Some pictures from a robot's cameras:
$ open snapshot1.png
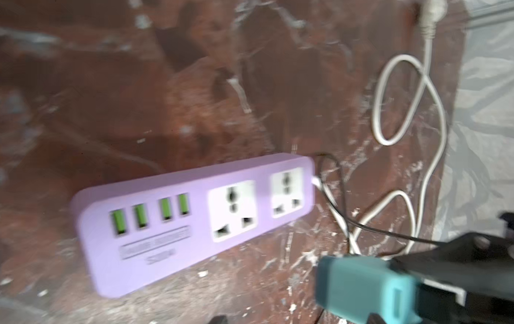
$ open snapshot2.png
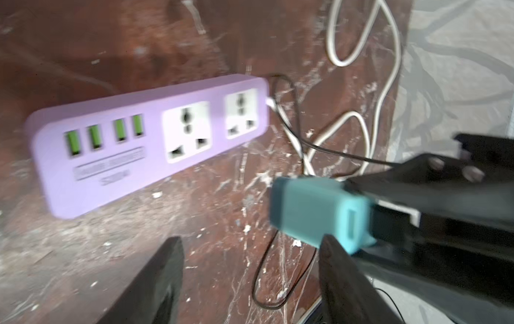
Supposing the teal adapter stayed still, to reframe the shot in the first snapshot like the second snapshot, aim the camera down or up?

Down

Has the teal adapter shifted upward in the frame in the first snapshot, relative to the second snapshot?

No

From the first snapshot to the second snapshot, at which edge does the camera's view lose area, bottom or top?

Top

